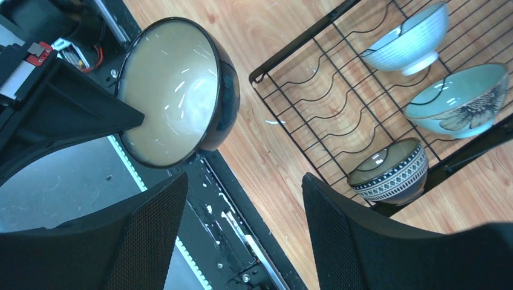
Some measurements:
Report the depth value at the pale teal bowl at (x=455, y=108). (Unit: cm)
30.5 centimeters

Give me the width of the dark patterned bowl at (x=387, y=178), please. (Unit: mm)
94 millimeters

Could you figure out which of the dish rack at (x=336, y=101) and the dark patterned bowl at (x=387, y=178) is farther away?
the dish rack

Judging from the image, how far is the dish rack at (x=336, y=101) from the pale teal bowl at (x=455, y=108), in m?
0.166 meters

